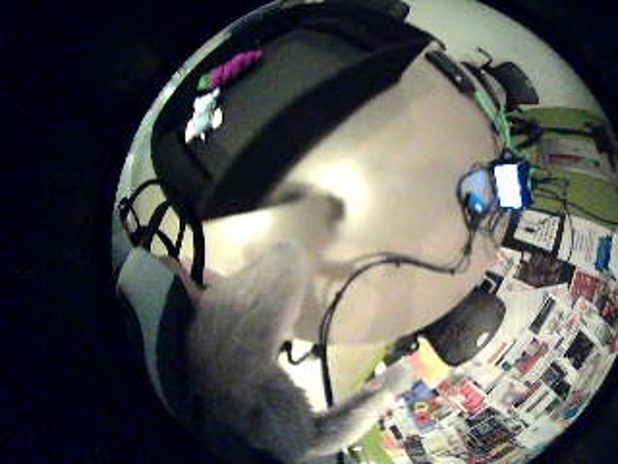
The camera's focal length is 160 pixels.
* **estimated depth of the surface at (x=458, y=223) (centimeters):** 33
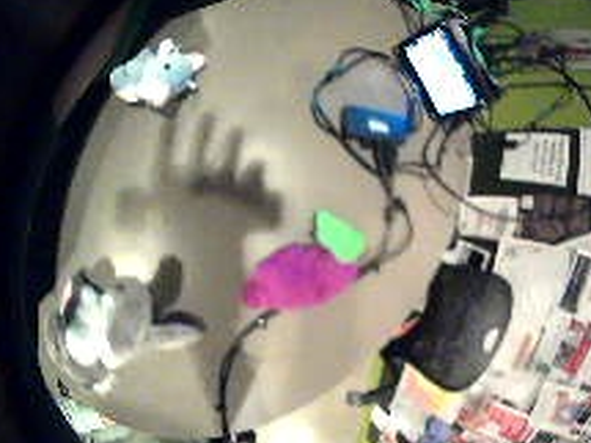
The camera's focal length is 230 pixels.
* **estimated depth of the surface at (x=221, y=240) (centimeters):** 24
